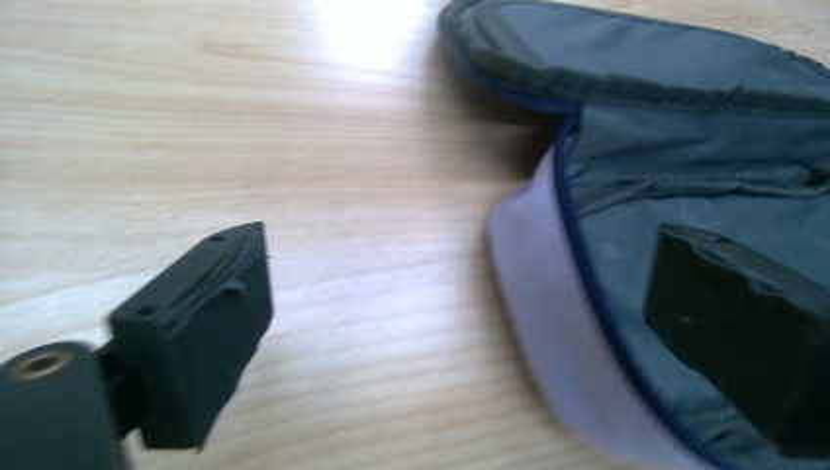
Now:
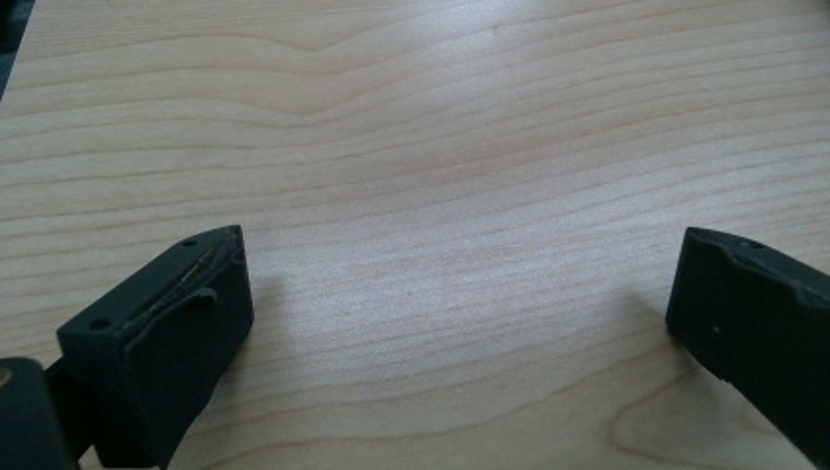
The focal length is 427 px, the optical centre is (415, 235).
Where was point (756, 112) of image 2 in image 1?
[383, 431]
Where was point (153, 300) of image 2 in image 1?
on the gripper
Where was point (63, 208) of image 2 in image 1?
out of view
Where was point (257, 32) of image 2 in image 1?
out of view
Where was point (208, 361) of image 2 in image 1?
on the gripper
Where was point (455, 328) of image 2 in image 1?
out of view
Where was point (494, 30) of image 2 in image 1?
hidden
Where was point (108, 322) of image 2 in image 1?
on the gripper
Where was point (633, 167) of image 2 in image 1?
out of view
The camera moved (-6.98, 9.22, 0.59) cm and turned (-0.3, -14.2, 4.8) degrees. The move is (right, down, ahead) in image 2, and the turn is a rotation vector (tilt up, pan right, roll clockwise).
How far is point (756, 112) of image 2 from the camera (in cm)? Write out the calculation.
In image 1: (383, 431)
Lens distortion: small
Without the rotation = (383, 431) rotated by (0.3, 14.2, -4.8) degrees = (506, 429)
Disparity in y = 429 - 112 = 317 px
Pixels from centre = 429 - 235 = 194 px
Depth = (focal length * move down - pixels from centre * move ahead) / disparity = (427 * 9.22 - 194 * 0.59) / 317 = (3936.94 - 114.46) / 317 = 3822.48 / 317 = 12.1 cm
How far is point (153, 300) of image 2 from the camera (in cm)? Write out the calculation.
In image 1: it moves with the camera, so can't triangulate
Depth by eye ~ 6.1 cm
